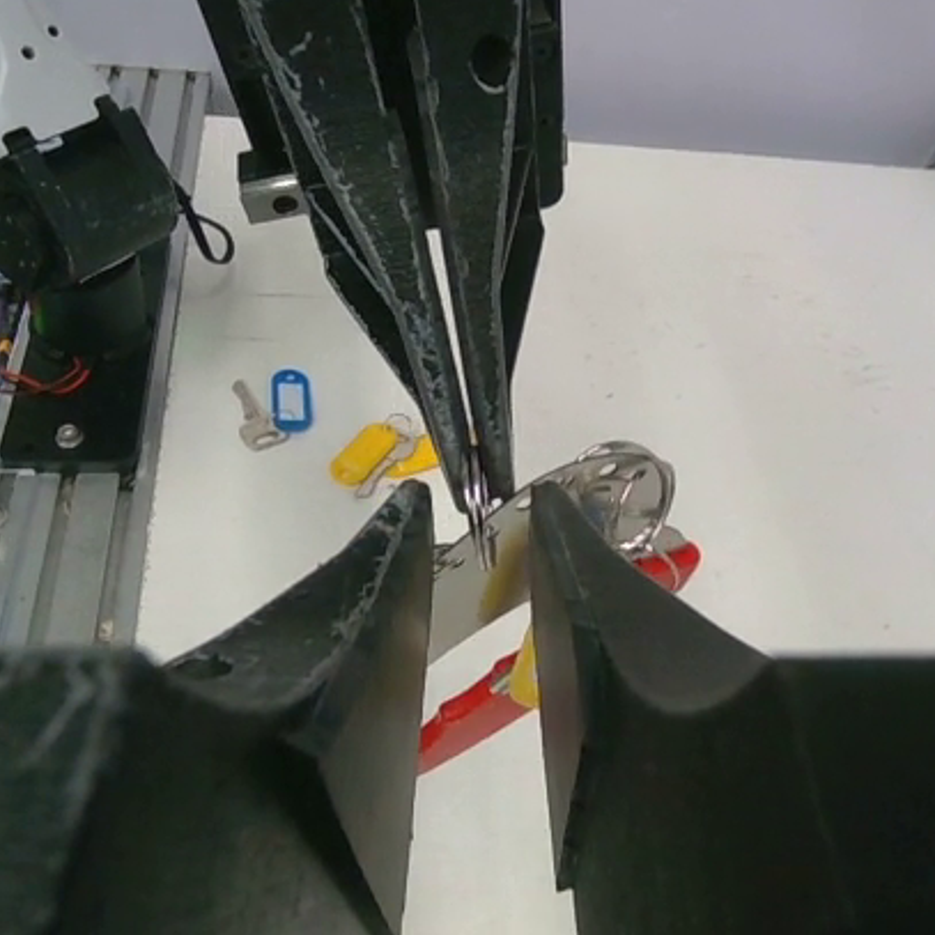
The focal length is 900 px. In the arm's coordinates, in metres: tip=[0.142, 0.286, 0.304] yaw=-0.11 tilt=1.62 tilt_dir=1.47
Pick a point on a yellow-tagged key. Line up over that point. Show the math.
Yellow-tagged key: at (377, 439)
Going straight down, the gripper lands at: (455, 598)
Offset right in the image ≈ -0.019 m
Offset up in the image ≈ 0.240 m
Image right, in the arm's axes = (cos(yaw), sin(yaw)) = (cos(-0.11), sin(-0.11)) = (0.994, -0.110)
Image up, in the arm's axes = (-sin(yaw), cos(yaw)) = (0.110, 0.994)
Move = offset right × image right + offset up × image up = -0.019 × (0.994, -0.110) + 0.240 × (0.110, 0.994) = (0.008, 0.241) m
Target = tip + move = (0.142, 0.286) + (0.008, 0.241) = (0.150, 0.527) m
Length of the move = √(0.008² + 0.241²) = 0.241 m
Lined up before moving (within 0.02 m)? 0.241 ≥ 0.02, so no
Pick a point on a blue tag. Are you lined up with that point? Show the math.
Blue tag: at (290, 382)
Going straight down, the gripper lands at: (455, 598)
Offset right in the image ≈ -0.073 m
Offset up in the image ≈ 0.279 m
Image right, in the arm's axes = (cos(yaw), sin(yaw)) = (cos(-0.11), sin(-0.11)) = (0.994, -0.110)
Image up, in the arm's axes = (-sin(yaw), cos(yaw)) = (0.110, 0.994)
Move = offset right × image right + offset up × image up = -0.073 × (0.994, -0.110) + 0.279 × (0.110, 0.994) = (-0.042, 0.285) m
Target = tip + move = (0.142, 0.286) + (-0.042, 0.285) = (0.100, 0.571) m
Length of the move = √((-0.042)² + 0.285²) = 0.288 m
Lined up (within 0.02 m)? 0.288 ≥ 0.02, so no
